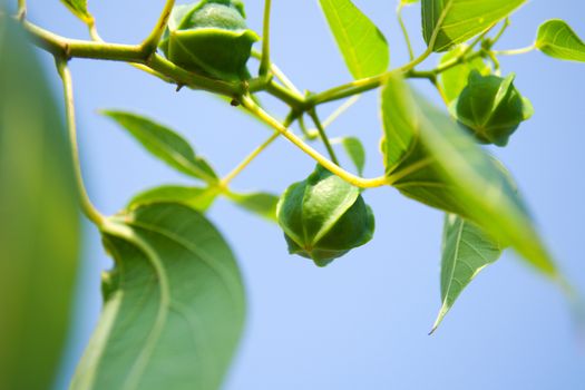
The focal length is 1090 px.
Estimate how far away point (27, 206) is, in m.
0.18
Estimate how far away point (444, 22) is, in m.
0.31
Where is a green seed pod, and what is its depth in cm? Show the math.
Pixel: (324, 217)
Endpoints: (279, 203), (372, 232)
Apparent size = √((372 − 279)² + (232 − 203)²) = 97 px
Physical size ≈ 2.7 cm
Depth = focal length × physical size / apparent size = 1090 × 2.7 / 97 = 30.3 cm
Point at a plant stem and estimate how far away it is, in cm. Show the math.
Pixel: (128, 57)
Endpoints: (26, 28), (244, 90)
Apparent size = √((244 − 26)² + (90 − 28)²) = 227 px
Physical size ≈ 5.9 cm
Depth = focal length × physical size / apparent size = 1090 × 5.9 / 227 = 28.3 cm
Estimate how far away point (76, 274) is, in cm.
18.1
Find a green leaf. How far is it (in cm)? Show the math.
Pixel: (454, 173)
Endpoints: (382, 104), (558, 275)
Apparent size = √((558 − 382)² + (275 − 104)²) = 245 px
Physical size ≈ 4.9 cm
Depth = focal length × physical size / apparent size = 1090 × 4.9 / 245 = 21.8 cm
